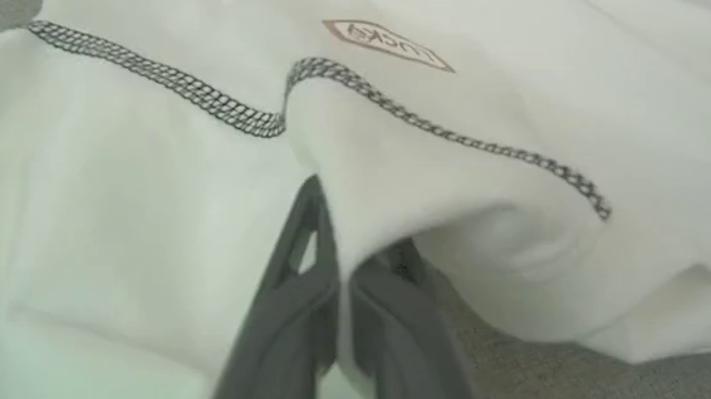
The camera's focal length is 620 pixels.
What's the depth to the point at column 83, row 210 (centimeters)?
17.8 centimetres
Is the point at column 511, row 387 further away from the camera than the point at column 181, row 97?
No
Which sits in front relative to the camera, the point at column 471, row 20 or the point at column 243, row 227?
The point at column 243, row 227
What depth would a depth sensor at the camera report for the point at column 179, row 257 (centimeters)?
17.7 centimetres
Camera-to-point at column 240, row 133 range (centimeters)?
19.6 centimetres
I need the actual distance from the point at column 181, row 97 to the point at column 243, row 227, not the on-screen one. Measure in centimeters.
5.5 centimetres
